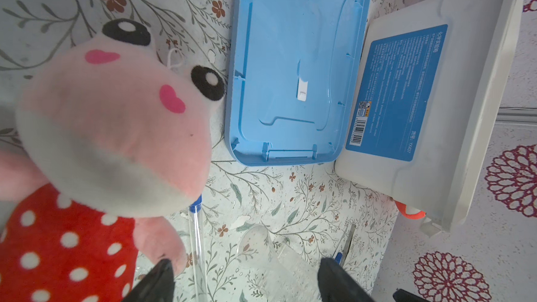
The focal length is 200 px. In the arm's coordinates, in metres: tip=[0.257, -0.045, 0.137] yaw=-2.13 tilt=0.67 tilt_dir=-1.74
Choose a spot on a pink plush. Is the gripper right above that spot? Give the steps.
Pink plush: pixel (113, 119)
Going straight down, the gripper lands at: (165, 183)
Offset right in the picture ≈ -0.040 m
Offset up in the picture ≈ 0.064 m
Picture right, in the arm's axes = (cos(yaw), sin(yaw)) = (cos(-2.13), sin(-2.13)) = (-0.531, -0.848)
Picture up, in the arm's axes = (-sin(yaw), cos(yaw)) = (0.848, -0.531)
Move = offset right × picture right + offset up × picture up = -0.040 × (-0.531, -0.848) + 0.064 × (0.848, -0.531) = (0.076, 0.000) m
Goal = tip + move = (0.257, -0.045) + (0.076, 0.000) = (0.333, -0.045) m
Distance to move = √(0.076² + 0.000²) = 0.076 m
Lined up (within 0.02 m)? 0.076 ≥ 0.02, so no
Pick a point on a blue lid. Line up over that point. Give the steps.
Blue lid: pixel (299, 14)
Going straight down, the gripper lands at: (165, 183)
Offset right in the picture ≈ 0.179 m
Offset up in the picture ≈ 0.174 m
Picture right, in the arm's axes = (cos(yaw), sin(yaw)) = (cos(-2.13), sin(-2.13)) = (-0.531, -0.848)
Picture up, in the arm's axes = (-sin(yaw), cos(yaw)) = (0.848, -0.531)
Move = offset right × picture right + offset up × picture up = 0.179 × (-0.531, -0.848) + 0.174 × (0.848, -0.531) = (0.053, -0.244) m
Goal = tip + move = (0.257, -0.045) + (0.053, -0.244) = (0.310, -0.289) m
Distance to move = √(0.053² + (-0.244)²) = 0.250 m
Already lined up (within 0.02 m)? 0.250 ≥ 0.02, so no
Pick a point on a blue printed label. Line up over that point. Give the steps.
Blue printed label: pixel (403, 57)
Going straight down, the gripper lands at: (165, 183)
Offset right in the picture ≈ 0.346 m
Offset up in the picture ≈ 0.135 m
Picture right, in the arm's axes = (cos(yaw), sin(yaw)) = (cos(-2.13), sin(-2.13)) = (-0.531, -0.848)
Picture up, in the arm's axes = (-sin(yaw), cos(yaw)) = (0.848, -0.531)
Move = offset right × picture right + offset up × picture up = 0.346 × (-0.531, -0.848) + 0.135 × (0.848, -0.531) = (-0.069, -0.365) m
Goal = tip + move = (0.257, -0.045) + (-0.069, -0.365) = (0.188, -0.410) m
Distance to move = √((-0.069)² + (-0.365)²) = 0.371 m
Already lined up (within 0.02 m)? 0.371 ≥ 0.02, so no
